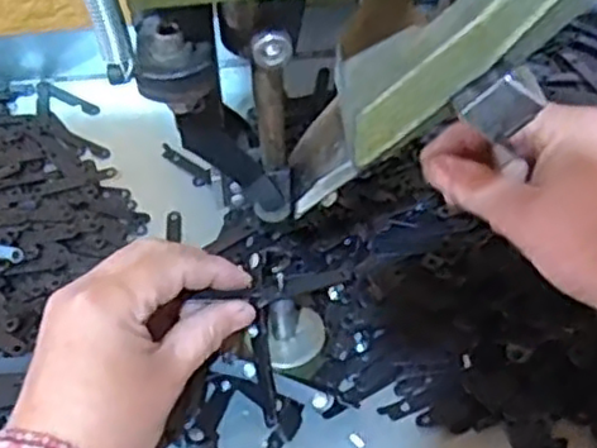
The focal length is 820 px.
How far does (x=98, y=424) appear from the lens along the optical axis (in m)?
0.318

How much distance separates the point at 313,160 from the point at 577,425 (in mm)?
184

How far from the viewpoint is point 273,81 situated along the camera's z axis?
0.292 m

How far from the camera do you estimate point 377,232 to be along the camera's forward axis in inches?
17.97

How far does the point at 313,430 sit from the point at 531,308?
0.126m

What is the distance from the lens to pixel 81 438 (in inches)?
12.42

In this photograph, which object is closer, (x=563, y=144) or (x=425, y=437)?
(x=563, y=144)

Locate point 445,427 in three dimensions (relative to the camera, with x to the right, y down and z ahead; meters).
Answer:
(0.070, 0.096, 0.390)

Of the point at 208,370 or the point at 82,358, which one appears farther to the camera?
the point at 208,370

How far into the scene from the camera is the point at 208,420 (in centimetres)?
39.2

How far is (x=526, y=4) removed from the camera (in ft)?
0.766

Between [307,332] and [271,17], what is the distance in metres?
0.193

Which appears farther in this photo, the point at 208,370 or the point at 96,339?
the point at 208,370

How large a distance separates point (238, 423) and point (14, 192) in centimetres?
20.6

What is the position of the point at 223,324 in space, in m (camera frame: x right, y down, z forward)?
(-0.034, 0.046, 0.371)

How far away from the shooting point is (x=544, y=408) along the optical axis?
38.7cm

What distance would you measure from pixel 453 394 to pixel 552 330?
2.26 inches

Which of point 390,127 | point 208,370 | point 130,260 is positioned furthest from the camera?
point 208,370

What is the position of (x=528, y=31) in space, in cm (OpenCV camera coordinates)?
(6.6, -5.6, 23.9)

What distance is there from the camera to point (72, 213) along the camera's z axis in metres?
0.481

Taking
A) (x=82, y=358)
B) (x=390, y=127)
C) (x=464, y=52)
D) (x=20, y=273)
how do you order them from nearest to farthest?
1. (x=464, y=52)
2. (x=390, y=127)
3. (x=82, y=358)
4. (x=20, y=273)

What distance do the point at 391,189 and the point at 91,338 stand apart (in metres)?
0.211

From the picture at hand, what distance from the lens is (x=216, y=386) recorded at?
39.9 cm
